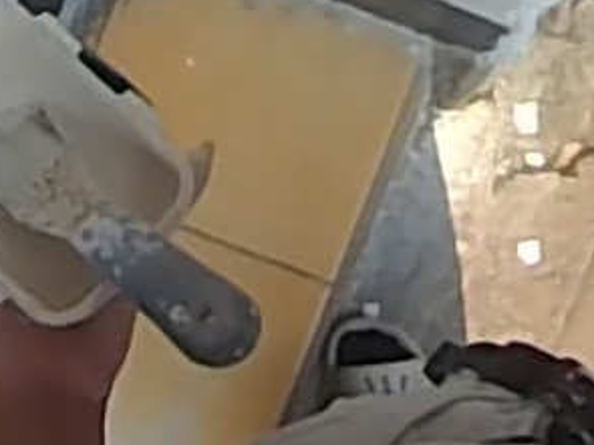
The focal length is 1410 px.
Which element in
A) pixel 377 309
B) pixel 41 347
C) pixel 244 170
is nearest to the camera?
pixel 41 347

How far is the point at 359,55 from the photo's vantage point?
52.18 inches

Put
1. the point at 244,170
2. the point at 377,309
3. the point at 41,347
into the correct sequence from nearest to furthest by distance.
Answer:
the point at 41,347, the point at 244,170, the point at 377,309

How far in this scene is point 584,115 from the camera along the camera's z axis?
5.223 feet

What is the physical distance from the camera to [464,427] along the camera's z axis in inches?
23.67

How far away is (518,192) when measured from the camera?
156.8 centimetres

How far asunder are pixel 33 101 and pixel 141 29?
2.345ft

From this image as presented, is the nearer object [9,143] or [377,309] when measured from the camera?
[9,143]

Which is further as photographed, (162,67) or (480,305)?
(480,305)

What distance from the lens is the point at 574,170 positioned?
1.587 metres

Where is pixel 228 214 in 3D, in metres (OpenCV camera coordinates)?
(-0.063, -0.007, 1.305)

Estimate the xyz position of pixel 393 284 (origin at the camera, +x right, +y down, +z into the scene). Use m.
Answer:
(0.103, 0.068, 1.555)

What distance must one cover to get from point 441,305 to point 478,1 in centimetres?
48.1

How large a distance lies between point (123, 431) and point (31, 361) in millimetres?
631

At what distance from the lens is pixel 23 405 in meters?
0.603

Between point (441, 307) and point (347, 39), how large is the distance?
14.42 inches

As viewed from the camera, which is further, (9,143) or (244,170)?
(244,170)

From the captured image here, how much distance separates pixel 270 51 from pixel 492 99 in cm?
33.0

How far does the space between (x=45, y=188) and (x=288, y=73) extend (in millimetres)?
731

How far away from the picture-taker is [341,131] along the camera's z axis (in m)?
1.317

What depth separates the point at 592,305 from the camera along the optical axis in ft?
5.183

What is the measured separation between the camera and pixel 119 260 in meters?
0.572

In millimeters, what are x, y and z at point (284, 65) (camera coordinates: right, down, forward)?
(-12, -146, 1326)
